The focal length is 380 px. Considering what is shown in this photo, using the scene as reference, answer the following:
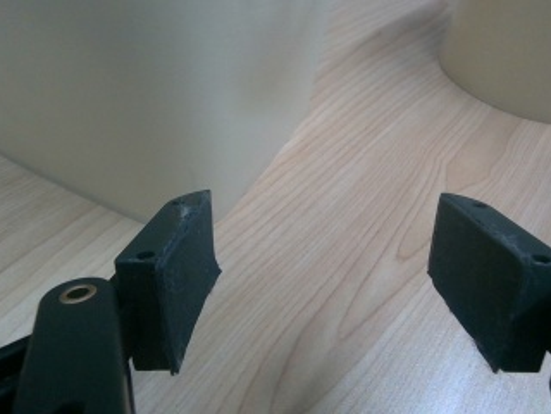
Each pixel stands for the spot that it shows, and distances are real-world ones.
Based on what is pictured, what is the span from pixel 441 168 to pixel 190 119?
153 mm

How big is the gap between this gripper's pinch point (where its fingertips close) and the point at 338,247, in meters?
0.062

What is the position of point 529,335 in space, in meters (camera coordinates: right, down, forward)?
(0.051, 0.026, 0.072)

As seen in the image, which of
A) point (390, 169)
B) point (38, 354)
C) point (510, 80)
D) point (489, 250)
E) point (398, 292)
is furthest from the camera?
point (510, 80)

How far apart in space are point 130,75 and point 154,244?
0.063 metres

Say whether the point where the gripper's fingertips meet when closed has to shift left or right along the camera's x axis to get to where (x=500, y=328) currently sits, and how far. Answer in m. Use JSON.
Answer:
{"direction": "right", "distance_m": 0.032}

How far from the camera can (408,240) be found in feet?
0.581

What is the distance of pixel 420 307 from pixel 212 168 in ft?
0.339

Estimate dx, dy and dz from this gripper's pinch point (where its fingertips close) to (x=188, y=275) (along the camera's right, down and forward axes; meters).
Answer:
(-0.033, 0.008, -0.029)

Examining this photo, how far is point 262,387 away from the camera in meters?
0.131

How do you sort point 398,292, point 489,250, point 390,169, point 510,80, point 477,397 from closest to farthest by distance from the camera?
point 489,250 → point 477,397 → point 398,292 → point 390,169 → point 510,80

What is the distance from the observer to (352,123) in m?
0.235

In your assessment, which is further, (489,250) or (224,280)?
(224,280)

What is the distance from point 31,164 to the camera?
0.602 feet

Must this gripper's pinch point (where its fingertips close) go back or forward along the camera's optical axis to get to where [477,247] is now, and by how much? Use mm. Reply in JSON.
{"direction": "back", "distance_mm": 31}

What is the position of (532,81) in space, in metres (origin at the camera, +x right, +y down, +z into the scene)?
(0.170, -0.082, 0.238)

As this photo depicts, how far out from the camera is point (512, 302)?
7.1 centimetres

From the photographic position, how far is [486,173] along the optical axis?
21.4 cm

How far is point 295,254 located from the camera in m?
0.168

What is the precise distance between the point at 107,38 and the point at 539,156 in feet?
0.810

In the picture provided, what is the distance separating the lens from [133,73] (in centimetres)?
11.2

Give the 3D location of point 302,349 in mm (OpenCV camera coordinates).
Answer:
(10, 53, 140)

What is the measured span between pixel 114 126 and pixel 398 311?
130 millimetres

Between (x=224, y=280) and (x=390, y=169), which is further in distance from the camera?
(x=390, y=169)

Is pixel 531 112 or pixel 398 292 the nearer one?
pixel 398 292

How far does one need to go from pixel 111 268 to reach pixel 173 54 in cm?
9.4

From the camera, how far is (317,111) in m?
0.241
